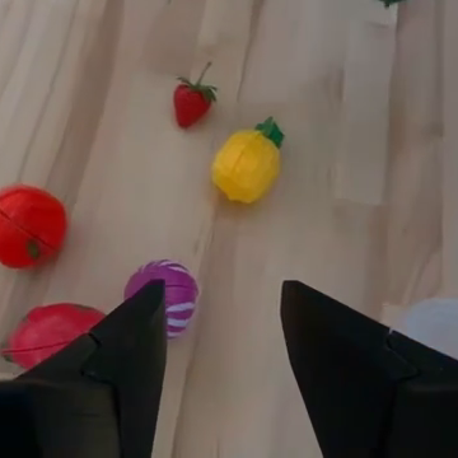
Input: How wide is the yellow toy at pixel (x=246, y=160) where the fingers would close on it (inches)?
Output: Somewhere near 1.8in.
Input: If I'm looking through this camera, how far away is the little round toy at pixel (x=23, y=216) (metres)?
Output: About 0.271m from the camera.
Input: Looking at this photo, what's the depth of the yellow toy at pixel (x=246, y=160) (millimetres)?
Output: 298mm.
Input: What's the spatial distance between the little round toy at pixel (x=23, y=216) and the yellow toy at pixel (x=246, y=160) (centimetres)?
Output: My estimate is 15.8cm.
